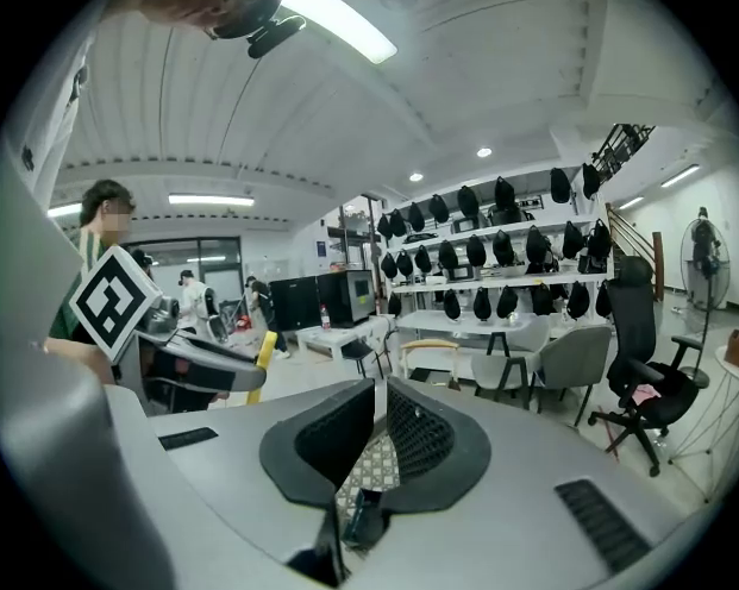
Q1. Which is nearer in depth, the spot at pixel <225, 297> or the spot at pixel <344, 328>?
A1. the spot at pixel <344, 328>

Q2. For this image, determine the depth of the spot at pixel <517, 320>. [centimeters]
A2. 132 cm

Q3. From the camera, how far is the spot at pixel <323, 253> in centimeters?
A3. 523 cm

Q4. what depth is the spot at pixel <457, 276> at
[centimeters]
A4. 157 cm

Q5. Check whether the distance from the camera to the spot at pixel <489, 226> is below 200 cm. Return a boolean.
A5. true

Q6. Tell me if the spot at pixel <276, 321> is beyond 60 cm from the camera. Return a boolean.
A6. true

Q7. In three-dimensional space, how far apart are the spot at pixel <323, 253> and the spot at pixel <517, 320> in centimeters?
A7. 498 cm

